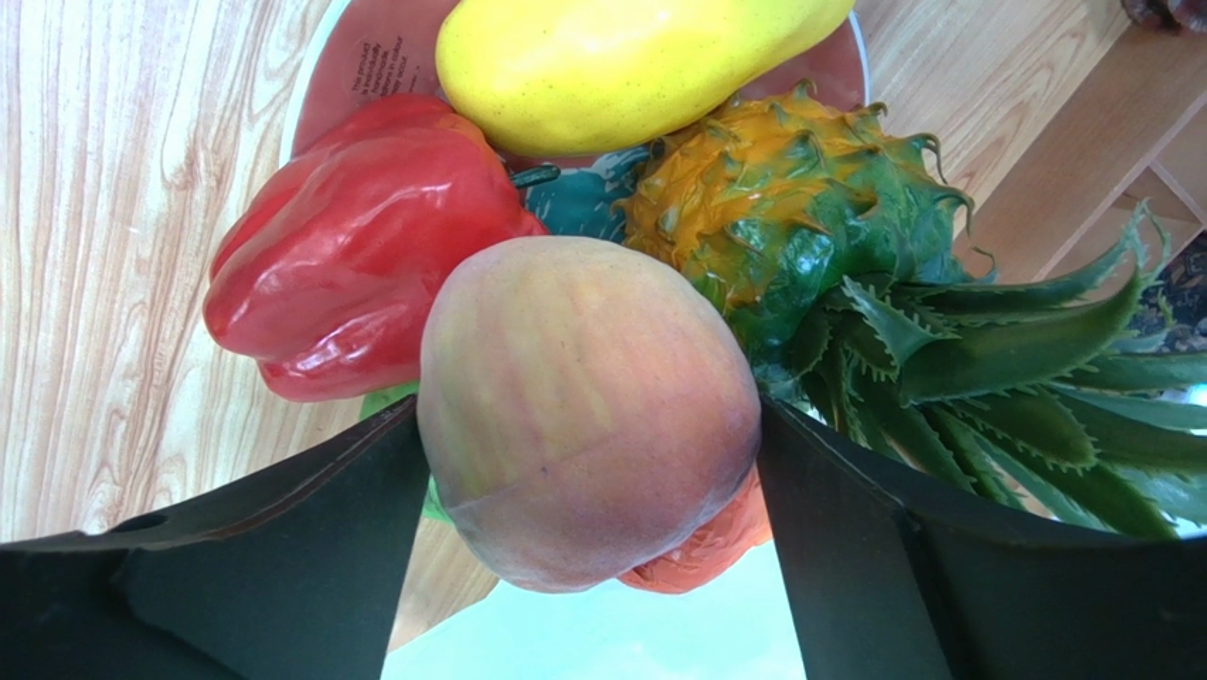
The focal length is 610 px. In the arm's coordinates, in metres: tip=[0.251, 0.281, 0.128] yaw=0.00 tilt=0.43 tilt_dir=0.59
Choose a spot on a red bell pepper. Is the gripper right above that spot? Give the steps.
Red bell pepper: pixel (354, 241)
Where the gripper would land: (593, 407)
Gap right in the picture ≈ -0.045 m
Gap up in the picture ≈ 0.037 m
Picture right, in the arm's axes = (cos(yaw), sin(yaw)) = (cos(0.00), sin(0.00)) = (1.000, 0.000)
Picture up, in the arm's axes = (-sin(yaw), cos(yaw)) = (0.000, 1.000)
Move = gap right × picture right + gap up × picture up = -0.045 × (1.000, 0.000) + 0.037 × (0.000, 1.000) = (-0.045, 0.037) m
New position = tip + move = (0.251, 0.281) + (-0.045, 0.037) = (0.206, 0.318) m
Distance to move = √((-0.045)² + 0.037²) = 0.058 m
Lined up (within 0.02 m)? 0.058 ≥ 0.02, so no
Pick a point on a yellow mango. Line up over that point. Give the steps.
Yellow mango: pixel (624, 57)
Where the gripper would land: (593, 407)
Gap right in the picture ≈ 0.025 m
Gap up in the picture ≈ 0.070 m
Picture right, in the arm's axes = (cos(yaw), sin(yaw)) = (cos(0.00), sin(0.00)) = (1.000, 0.000)
Picture up, in the arm's axes = (-sin(yaw), cos(yaw)) = (0.000, 1.000)
Move = gap right × picture right + gap up × picture up = 0.025 × (1.000, 0.000) + 0.070 × (0.000, 1.000) = (0.025, 0.070) m
New position = tip + move = (0.251, 0.281) + (0.025, 0.070) = (0.276, 0.351) m
Distance to move = √(0.025² + 0.070²) = 0.074 m
Lined up before the move (within 0.02 m)? 0.074 ≥ 0.02, so no
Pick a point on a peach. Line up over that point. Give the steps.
Peach: pixel (581, 340)
Where the gripper would land: (593, 407)
Gap right in the picture ≈ -0.008 m
Gap up in the picture ≈ 0.035 m
Picture right, in the arm's axes = (cos(yaw), sin(yaw)) = (cos(0.00), sin(0.00)) = (1.000, 0.000)
Picture up, in the arm's axes = (-sin(yaw), cos(yaw)) = (0.000, 1.000)
Move = gap right × picture right + gap up × picture up = -0.008 × (1.000, 0.000) + 0.035 × (0.000, 1.000) = (-0.008, 0.035) m
New position = tip + move = (0.251, 0.281) + (-0.008, 0.035) = (0.243, 0.316) m
Distance to move = √((-0.008)² + 0.035²) = 0.036 m
Lined up before the move (within 0.02 m)? 0.036 ≥ 0.02, so no
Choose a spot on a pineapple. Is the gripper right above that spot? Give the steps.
Pineapple: pixel (765, 213)
Where the gripper would land: (593, 407)
Gap right in the picture ≈ 0.050 m
Gap up in the picture ≈ 0.038 m
Picture right, in the arm's axes = (cos(yaw), sin(yaw)) = (cos(0.00), sin(0.00)) = (1.000, 0.000)
Picture up, in the arm's axes = (-sin(yaw), cos(yaw)) = (0.000, 1.000)
Move = gap right × picture right + gap up × picture up = 0.050 × (1.000, 0.000) + 0.038 × (0.000, 1.000) = (0.050, 0.038) m
New position = tip + move = (0.251, 0.281) + (0.050, 0.038) = (0.301, 0.319) m
Distance to move = √(0.050² + 0.038²) = 0.063 m
Lined up (within 0.02 m)? 0.063 ≥ 0.02, so no
